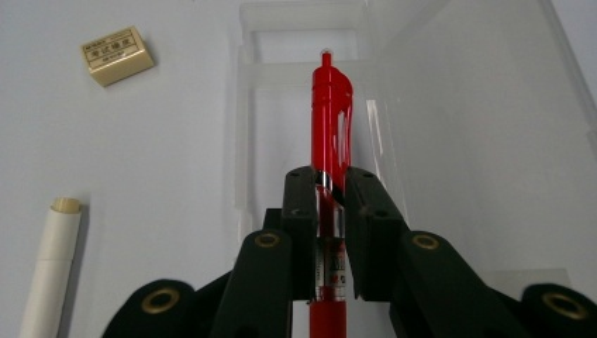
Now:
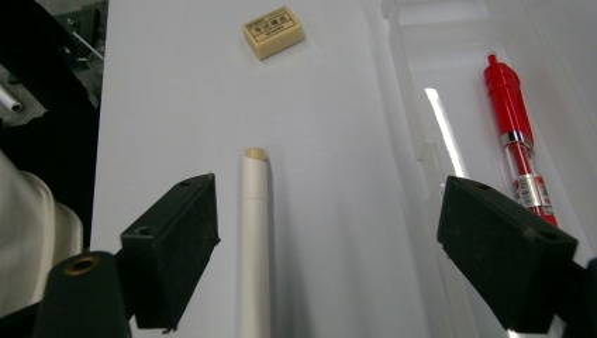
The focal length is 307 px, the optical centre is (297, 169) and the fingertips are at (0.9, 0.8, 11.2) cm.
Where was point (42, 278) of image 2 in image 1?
out of view
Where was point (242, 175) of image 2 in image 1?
[43, 231]
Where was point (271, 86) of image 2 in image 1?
[108, 119]
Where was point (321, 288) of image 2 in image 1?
out of view
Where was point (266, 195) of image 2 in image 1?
[71, 252]
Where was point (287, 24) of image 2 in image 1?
[130, 49]
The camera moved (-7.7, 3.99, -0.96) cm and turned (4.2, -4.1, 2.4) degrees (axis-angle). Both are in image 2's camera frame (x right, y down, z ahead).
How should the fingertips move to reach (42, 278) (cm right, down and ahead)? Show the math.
Same point in image 1: out of view, so can't triangulate
Depth by eye ≈ 22.8 cm
Right of the camera ≈ -19.1 cm
Down from the camera ≈ 8.1 cm
Offset = (right, down, depth) − fingertips = (-19.1, 8.1, 22.8) − (0.9, 0.8, 11.2) = (-20.0, 7.3, 11.6) cm
Would closing now pinch that exact spot? no
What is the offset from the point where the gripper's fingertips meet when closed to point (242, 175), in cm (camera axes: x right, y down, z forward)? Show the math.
Same point in image 1: (43, 231)
Lens distortion: small
Without the rotation = (43, 231) rotated by (-4.2, 4.1, -2.4) degrees = (77, 261)
Parallax in x = 77 − 242 = -165 px
Pixels from centre = 77 − 297 = -220 px
Depth = (focal length × move right − pixels from centre × move ahead) ÷ parallax = (307 × (-7.7) − (-220) × (-0.96)) ÷ (-165) = (-2363.9 − 211.2) ÷ (-165) = -2575.1 ÷ (-165) = 15.6 cm
Right of the camera = (x − centre x) × depth ÷ focal length = (242 − 297) × 15.6 ÷ 307 = -2.8 cm
Down from the camera = (y − centre y) × depth ÷ focal length = (175 − 169) × 15.6 ÷ 307 = 0.3 cm
Offset = (right, down, depth) − fingertips = (-2.8, 0.3, 15.6) − (0.9, 0.8, 11.2) = (-3.7, -0.5, 4.4) cm
Would closing now pinch that exact spot? no
